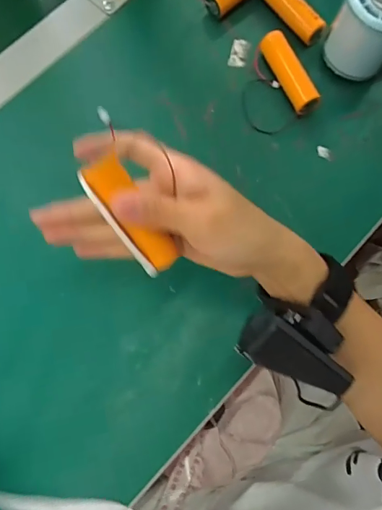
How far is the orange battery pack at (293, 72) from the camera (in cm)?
35.1
